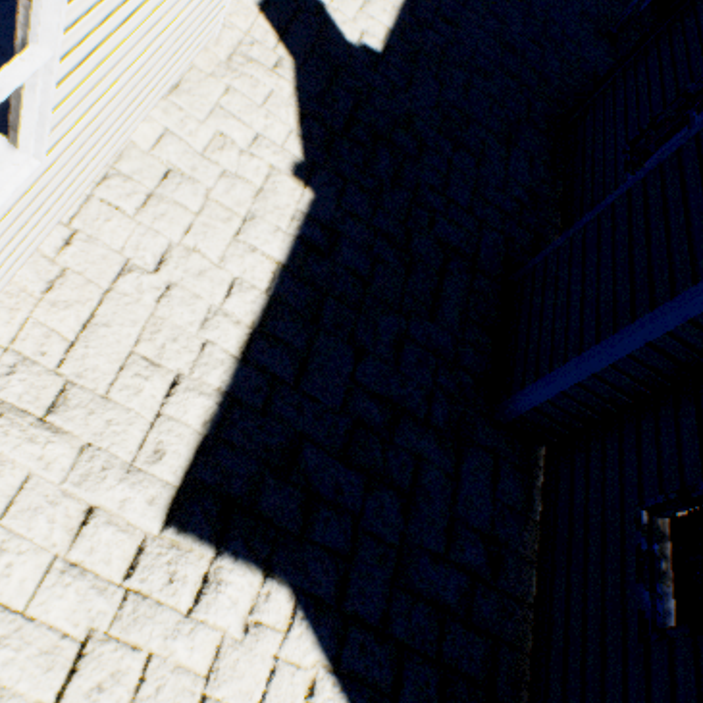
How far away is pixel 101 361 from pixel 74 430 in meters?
0.58

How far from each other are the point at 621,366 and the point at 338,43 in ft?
17.8

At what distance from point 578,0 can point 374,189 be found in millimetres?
9139

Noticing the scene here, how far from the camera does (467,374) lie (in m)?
6.19

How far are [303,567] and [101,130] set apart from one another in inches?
140

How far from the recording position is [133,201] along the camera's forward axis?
516 cm

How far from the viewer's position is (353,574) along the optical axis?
4.47 m

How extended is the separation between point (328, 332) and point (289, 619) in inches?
97.8

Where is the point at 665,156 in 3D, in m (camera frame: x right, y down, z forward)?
(2.68, -1.67, 5.96)

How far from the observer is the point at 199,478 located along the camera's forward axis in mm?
4215

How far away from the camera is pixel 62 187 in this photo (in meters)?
4.31

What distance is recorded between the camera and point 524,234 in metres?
8.00

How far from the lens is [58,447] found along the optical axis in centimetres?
381

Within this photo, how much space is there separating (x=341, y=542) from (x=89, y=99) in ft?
11.6

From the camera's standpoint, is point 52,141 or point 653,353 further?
point 653,353

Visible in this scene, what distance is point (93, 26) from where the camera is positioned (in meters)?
3.42

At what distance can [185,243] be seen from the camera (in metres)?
5.22

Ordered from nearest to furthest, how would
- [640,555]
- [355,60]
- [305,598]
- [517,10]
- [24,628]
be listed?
[24,628] → [305,598] → [640,555] → [355,60] → [517,10]

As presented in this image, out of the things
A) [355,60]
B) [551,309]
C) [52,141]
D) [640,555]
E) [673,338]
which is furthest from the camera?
[355,60]

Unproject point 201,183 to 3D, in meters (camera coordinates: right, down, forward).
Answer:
(-1.42, -1.54, 5.66)

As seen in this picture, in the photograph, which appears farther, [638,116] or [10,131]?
[638,116]

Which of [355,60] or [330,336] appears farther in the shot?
[355,60]

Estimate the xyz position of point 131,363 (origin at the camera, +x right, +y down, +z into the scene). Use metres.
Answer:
(-1.64, 0.09, 4.39)
